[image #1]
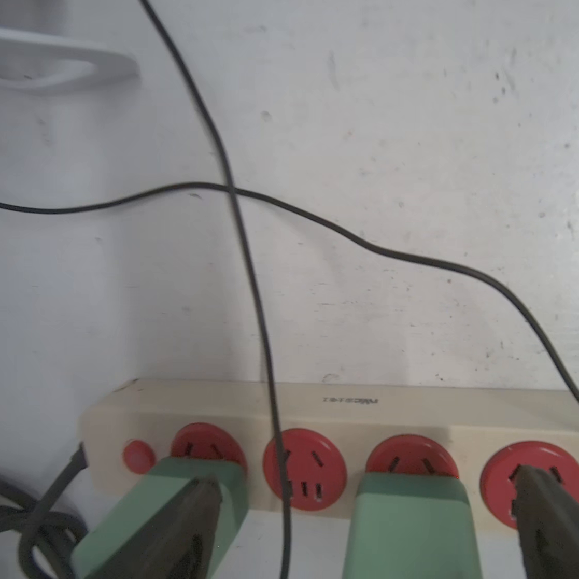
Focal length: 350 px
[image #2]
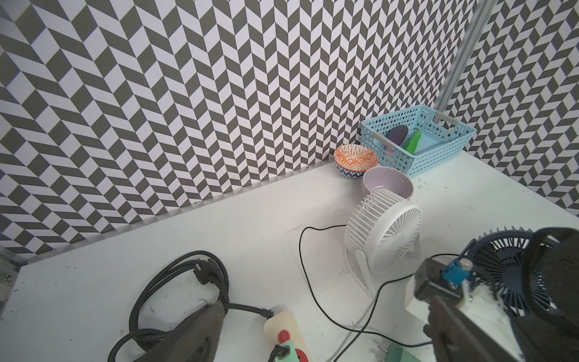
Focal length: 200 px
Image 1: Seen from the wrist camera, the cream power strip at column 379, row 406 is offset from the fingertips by 2.1cm right.
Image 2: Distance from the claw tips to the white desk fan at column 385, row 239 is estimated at 24.0cm.
